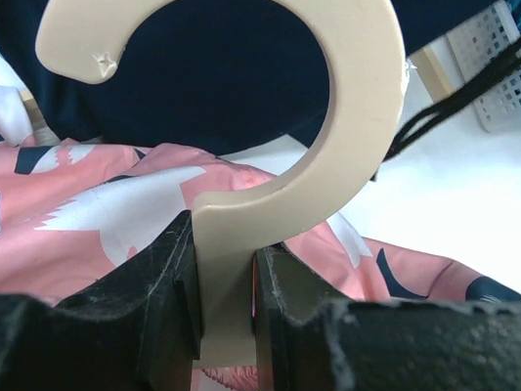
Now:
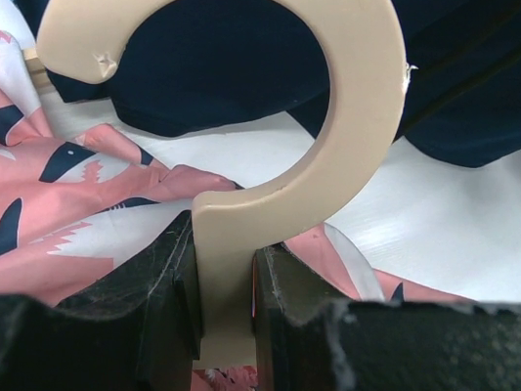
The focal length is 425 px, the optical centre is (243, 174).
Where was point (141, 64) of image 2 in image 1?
[125, 75]
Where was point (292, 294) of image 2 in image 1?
on the gripper
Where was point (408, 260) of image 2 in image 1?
[384, 221]
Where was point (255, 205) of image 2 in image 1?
moved
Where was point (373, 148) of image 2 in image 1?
moved
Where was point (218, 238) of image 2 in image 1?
moved
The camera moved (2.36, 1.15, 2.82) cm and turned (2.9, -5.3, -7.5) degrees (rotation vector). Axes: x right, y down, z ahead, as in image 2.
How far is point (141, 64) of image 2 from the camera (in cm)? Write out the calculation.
Same point in image 1: (125, 75)
Lens distortion: small
Corrected for the turn = (125, 75) rotated by (-2.9, 5.3, 7.5) degrees = (179, 88)
Shift in x = 179 − 141 = 38 px
Pixels from centre = 179 − 243 = -64 px
Depth = (focal length × move right − pixels from centre × move ahead) / shift = (425 × 2.36 − (-64) × 2.82) / 38 = (1003 − (-180.48)) / 38 = 1183.48 / 38 = 31.1 cm
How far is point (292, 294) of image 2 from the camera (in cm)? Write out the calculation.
Same point in image 1: it moves with the camera, so can't triangulate
Depth ≈ 7.8 cm
